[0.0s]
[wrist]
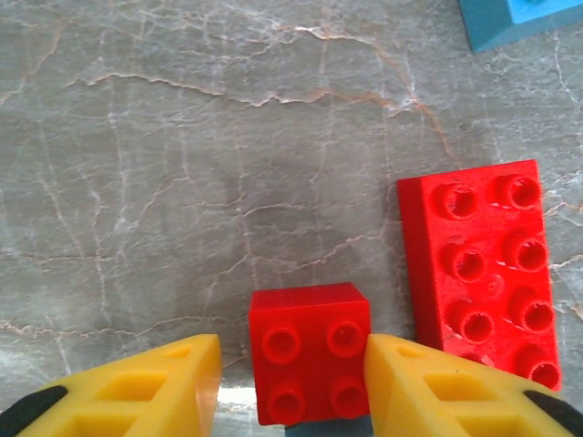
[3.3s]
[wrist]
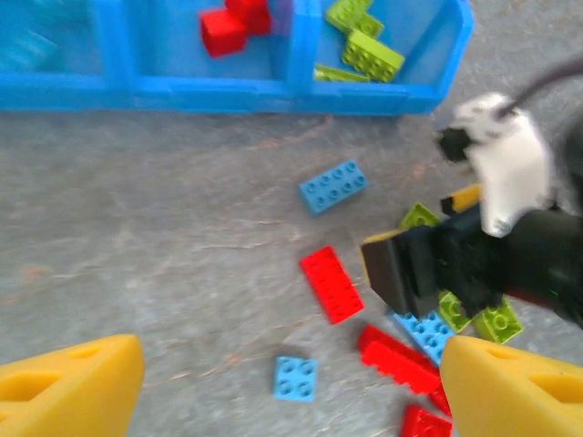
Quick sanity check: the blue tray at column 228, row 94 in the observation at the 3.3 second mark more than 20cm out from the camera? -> Yes
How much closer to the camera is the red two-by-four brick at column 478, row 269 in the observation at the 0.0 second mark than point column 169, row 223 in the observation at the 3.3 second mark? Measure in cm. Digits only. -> 24
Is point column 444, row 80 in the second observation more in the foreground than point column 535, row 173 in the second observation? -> No
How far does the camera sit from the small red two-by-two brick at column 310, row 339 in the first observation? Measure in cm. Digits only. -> 9
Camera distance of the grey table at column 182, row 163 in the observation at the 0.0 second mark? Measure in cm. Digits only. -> 11
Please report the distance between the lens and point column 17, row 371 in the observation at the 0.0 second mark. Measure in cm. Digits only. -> 11
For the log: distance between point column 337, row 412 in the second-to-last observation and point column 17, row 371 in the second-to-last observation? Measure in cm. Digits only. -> 10
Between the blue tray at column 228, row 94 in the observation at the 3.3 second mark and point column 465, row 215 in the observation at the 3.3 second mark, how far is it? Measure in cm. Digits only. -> 22
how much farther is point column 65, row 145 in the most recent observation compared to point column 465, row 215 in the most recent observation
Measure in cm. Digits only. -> 11
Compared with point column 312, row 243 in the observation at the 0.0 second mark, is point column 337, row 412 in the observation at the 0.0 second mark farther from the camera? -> No
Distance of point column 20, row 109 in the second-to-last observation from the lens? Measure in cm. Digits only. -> 10
